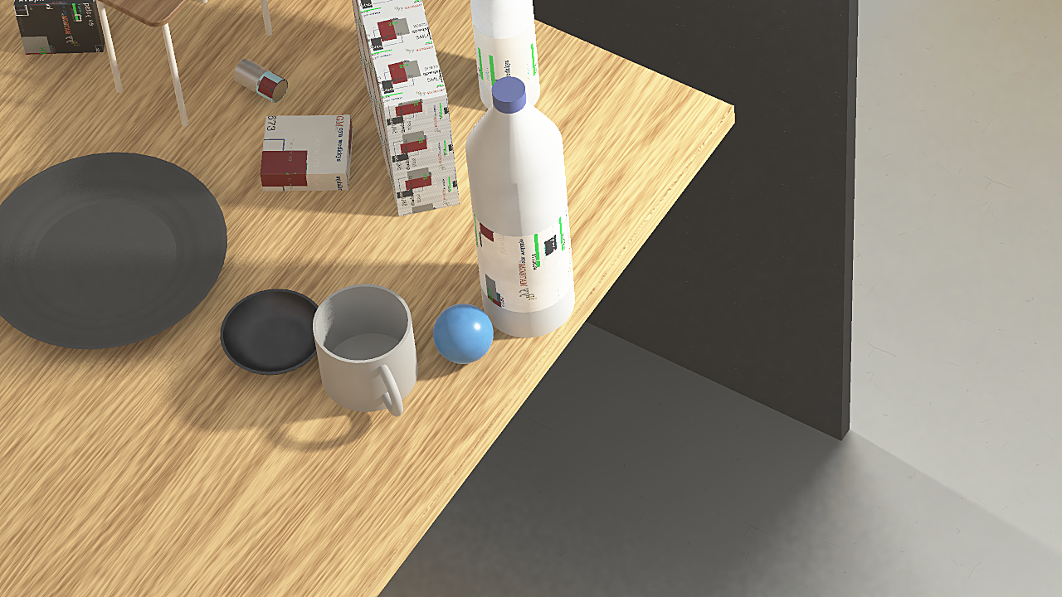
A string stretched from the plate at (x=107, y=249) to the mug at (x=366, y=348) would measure 0.3m.
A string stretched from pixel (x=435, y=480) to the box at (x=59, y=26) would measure 0.7m.
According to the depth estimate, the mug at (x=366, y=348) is 3.5m from the camera.
